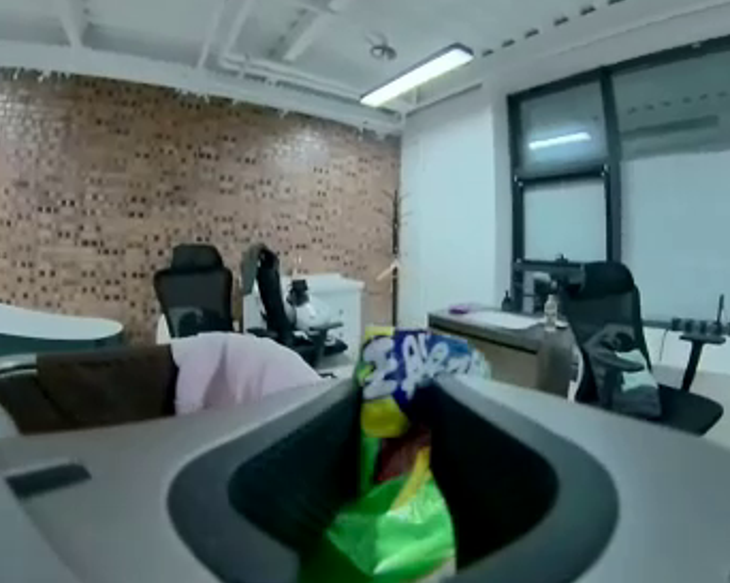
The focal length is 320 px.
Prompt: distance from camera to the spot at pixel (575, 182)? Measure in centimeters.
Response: Roughly 232.0 centimeters from the viewpoint.

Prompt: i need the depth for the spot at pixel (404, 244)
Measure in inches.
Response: Depth: 149.1 inches.

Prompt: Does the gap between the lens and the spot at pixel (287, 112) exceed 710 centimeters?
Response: no

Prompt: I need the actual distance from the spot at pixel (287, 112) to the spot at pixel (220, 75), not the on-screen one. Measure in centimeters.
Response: Straight line: 78.1 centimeters.

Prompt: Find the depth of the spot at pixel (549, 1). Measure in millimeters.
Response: Estimated at 1494 millimeters.

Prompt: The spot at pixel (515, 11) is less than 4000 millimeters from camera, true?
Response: yes

